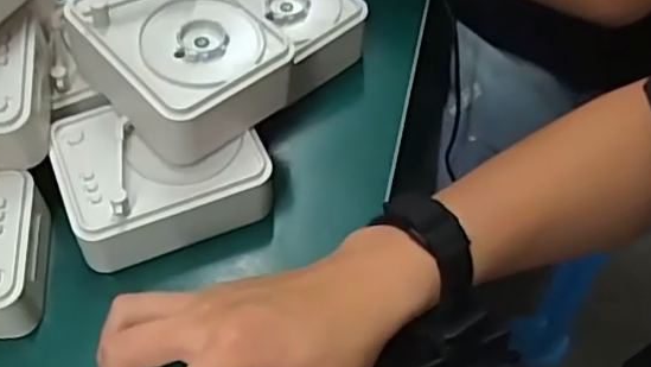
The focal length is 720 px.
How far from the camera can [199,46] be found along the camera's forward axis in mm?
431

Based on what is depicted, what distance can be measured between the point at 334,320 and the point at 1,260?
19.7 centimetres

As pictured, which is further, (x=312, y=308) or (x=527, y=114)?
(x=527, y=114)

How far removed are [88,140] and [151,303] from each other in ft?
0.469

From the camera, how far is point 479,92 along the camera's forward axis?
0.739 metres

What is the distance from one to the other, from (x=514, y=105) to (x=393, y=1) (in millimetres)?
193

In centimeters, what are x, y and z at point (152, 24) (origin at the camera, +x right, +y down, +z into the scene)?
(-10.4, -9.5, 43.0)

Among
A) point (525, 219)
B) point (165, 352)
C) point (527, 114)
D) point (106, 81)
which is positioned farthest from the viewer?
point (527, 114)

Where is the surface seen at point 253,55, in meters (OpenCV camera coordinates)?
(-0.044, -0.076, 0.436)

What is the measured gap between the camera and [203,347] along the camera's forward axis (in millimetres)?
316

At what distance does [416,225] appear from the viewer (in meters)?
0.377

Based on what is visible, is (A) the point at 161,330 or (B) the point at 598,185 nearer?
(A) the point at 161,330

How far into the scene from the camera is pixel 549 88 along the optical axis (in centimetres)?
74.4

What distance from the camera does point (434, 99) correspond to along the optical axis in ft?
2.412

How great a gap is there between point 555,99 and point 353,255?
17.35 inches

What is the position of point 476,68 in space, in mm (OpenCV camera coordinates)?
(143, -111, 747)

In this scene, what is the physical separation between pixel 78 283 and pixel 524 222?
0.863 ft

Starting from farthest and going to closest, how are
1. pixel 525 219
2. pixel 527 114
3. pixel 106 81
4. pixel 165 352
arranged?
pixel 527 114 > pixel 106 81 > pixel 525 219 > pixel 165 352

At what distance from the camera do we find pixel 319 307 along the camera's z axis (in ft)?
1.120

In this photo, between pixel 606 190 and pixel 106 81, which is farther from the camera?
pixel 106 81

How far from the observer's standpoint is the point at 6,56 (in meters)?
0.418

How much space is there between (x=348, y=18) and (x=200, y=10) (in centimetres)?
11.6

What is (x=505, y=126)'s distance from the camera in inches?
28.64
